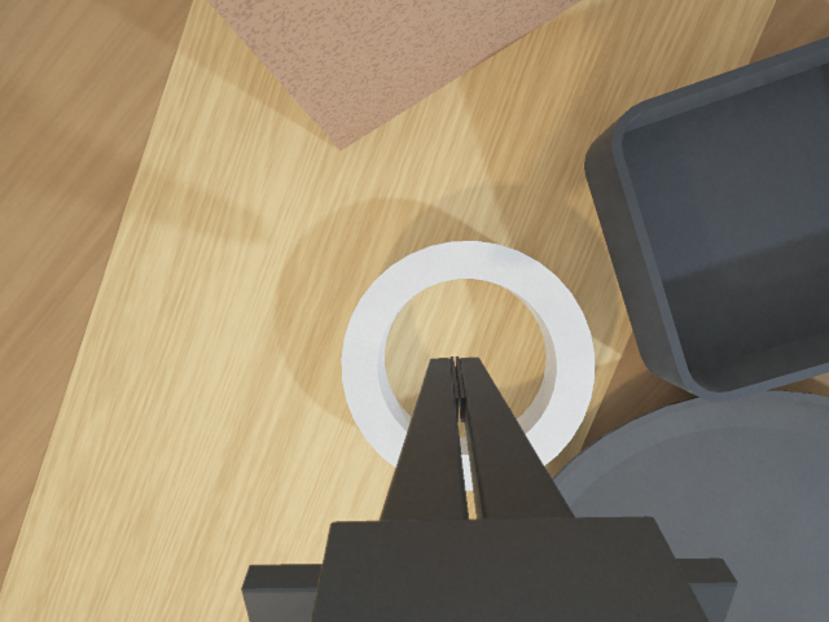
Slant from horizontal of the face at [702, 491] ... 0 degrees
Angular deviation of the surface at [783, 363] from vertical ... 0 degrees
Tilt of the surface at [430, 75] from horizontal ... 90 degrees
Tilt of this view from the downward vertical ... 6 degrees
